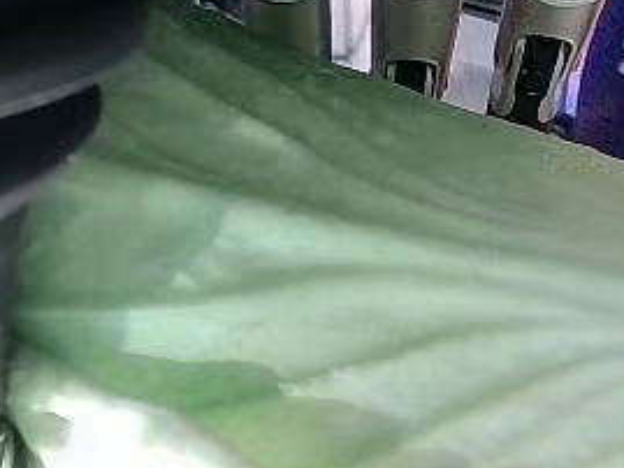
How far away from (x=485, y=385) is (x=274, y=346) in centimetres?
2.6

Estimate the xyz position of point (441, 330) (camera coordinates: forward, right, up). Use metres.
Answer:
(0.088, 0.016, -0.012)

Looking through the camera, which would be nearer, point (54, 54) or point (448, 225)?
point (54, 54)

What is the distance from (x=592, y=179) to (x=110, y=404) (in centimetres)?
7.2

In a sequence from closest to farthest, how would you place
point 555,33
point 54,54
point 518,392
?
point 54,54 → point 518,392 → point 555,33

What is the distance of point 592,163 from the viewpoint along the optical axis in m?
0.108

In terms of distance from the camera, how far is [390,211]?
9.1 centimetres

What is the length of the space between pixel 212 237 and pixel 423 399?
0.032 metres

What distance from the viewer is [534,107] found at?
0.481ft

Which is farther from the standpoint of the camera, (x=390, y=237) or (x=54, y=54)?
(x=390, y=237)

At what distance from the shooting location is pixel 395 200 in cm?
9.3

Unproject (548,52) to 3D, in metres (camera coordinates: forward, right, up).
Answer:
(0.136, 0.043, 0.033)

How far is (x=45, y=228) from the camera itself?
0.087 metres

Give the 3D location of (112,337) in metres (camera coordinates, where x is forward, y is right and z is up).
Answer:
(0.089, -0.024, -0.013)

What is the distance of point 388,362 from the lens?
0.288 feet

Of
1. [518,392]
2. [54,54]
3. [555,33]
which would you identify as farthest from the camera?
[555,33]

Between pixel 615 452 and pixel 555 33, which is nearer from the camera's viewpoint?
pixel 615 452

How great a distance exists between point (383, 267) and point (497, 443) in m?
0.026

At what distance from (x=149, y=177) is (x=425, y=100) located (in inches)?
1.67

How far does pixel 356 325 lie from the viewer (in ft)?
0.287

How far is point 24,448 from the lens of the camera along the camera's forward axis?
0.094 m

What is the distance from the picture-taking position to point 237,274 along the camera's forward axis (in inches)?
3.48
